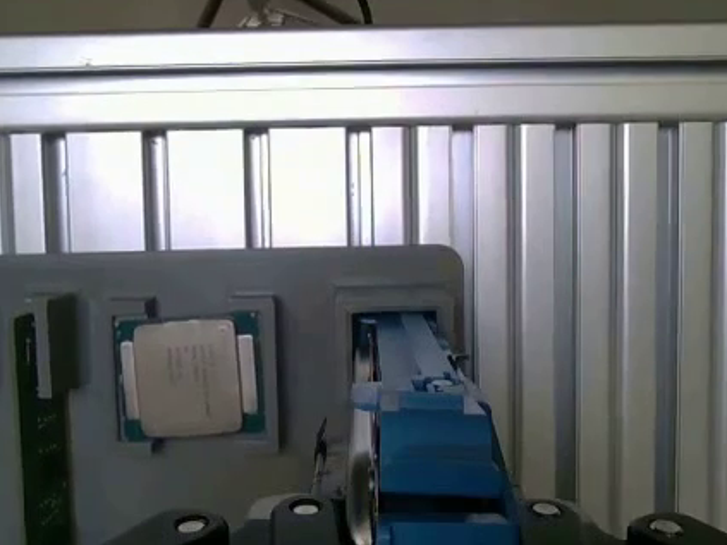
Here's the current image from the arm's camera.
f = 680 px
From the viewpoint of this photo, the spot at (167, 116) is 0.258 m away.
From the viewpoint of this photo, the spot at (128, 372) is 0.242 m away.
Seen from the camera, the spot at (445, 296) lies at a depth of 0.239 m.
